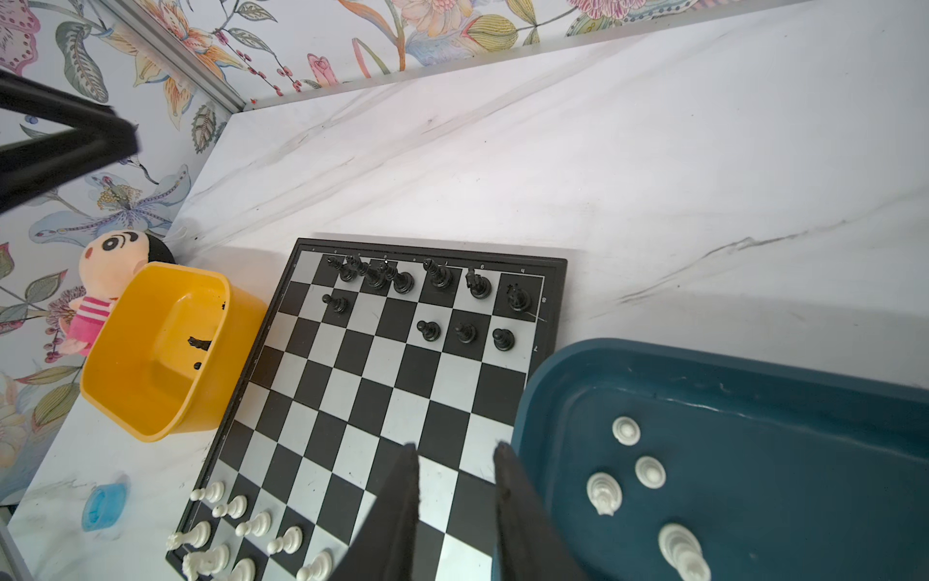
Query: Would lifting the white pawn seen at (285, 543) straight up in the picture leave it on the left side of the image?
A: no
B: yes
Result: B
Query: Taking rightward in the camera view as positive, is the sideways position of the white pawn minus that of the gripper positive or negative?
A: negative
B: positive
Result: A
